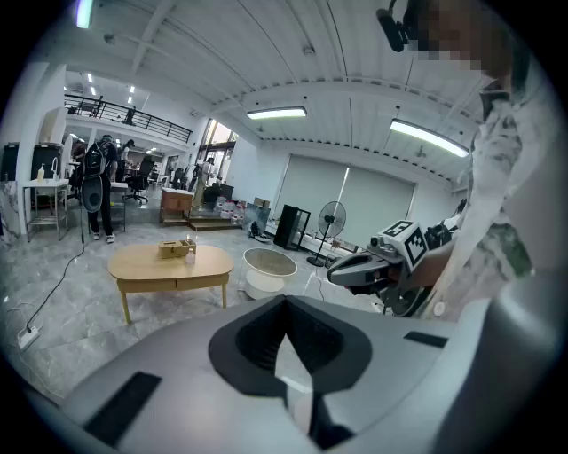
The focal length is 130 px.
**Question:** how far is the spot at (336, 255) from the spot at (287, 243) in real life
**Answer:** ~1.37 meters

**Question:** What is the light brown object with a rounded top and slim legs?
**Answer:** It is a low wooden table.

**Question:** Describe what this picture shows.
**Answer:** A fisheye view from a gripper shows a bright white room with a marble-look floor, furniture and people, including someone close by on the right holding a device with a black and white marker on it.

